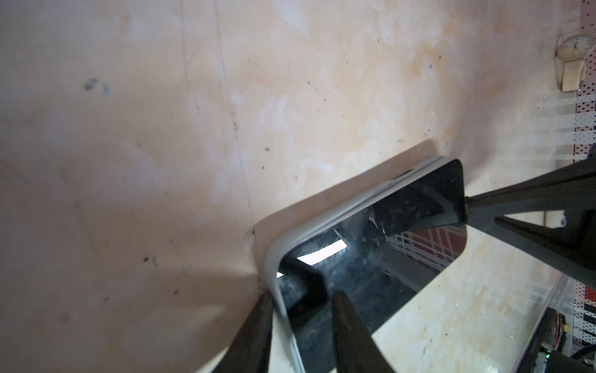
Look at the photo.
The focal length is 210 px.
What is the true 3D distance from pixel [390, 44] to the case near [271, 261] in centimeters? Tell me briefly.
It's about 13.1 centimetres.
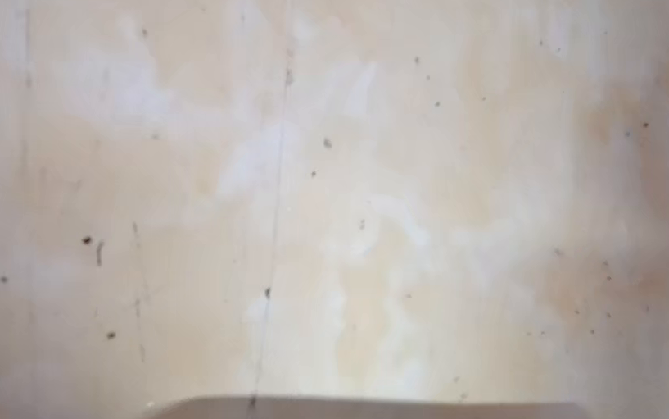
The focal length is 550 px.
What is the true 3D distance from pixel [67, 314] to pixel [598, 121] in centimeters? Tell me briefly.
It's about 18.1 centimetres.
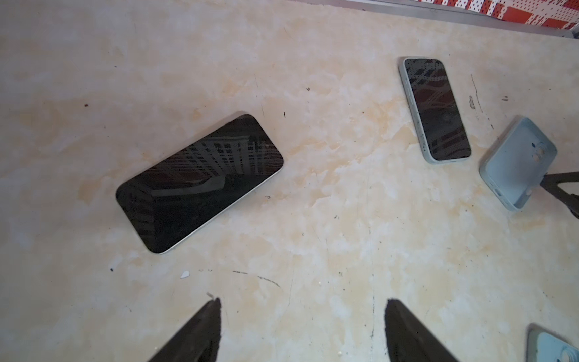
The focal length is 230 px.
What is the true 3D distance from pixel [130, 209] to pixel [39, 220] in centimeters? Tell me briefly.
It's about 6.9 centimetres.
